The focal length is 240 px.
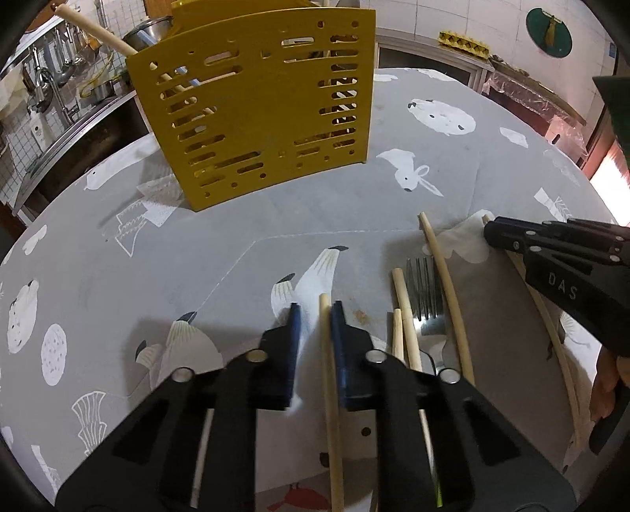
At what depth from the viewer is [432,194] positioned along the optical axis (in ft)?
0.56

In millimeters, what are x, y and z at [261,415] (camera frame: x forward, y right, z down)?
(97, -26, 81)

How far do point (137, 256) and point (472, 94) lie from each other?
1.834 ft

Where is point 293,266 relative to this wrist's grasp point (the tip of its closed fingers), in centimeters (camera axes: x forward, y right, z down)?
(1.2, -1.2, -2.6)

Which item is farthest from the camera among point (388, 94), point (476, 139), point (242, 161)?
point (388, 94)

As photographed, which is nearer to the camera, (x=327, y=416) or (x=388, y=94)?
(x=327, y=416)

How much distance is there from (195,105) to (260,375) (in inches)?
5.57

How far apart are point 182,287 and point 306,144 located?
0.13 meters

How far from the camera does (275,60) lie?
107 mm

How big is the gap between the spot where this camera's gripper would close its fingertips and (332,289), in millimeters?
17

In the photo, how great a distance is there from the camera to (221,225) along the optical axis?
0.16 m

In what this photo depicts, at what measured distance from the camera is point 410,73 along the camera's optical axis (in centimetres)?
34.6

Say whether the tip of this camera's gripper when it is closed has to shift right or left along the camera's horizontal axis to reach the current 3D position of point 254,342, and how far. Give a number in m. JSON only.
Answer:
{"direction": "left", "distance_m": 0.031}

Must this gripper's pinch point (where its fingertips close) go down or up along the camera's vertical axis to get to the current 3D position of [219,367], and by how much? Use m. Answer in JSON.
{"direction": "down", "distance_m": 0.027}

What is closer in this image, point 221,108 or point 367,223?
point 221,108

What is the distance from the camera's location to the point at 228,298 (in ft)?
0.43

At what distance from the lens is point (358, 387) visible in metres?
0.07

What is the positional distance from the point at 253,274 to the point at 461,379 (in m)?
0.12

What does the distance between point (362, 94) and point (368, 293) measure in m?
0.14

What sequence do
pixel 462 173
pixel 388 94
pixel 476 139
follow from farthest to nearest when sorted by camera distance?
pixel 388 94 → pixel 476 139 → pixel 462 173

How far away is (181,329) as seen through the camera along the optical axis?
4.82 inches

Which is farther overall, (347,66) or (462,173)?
(462,173)

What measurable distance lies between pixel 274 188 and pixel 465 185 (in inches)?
6.35

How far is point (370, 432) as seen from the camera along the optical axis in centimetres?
9.1

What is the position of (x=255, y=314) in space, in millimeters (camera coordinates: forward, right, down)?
(127, -32, 34)

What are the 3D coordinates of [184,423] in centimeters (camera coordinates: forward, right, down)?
(4.7, -3.6, 4.8)

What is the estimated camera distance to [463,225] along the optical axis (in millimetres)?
155
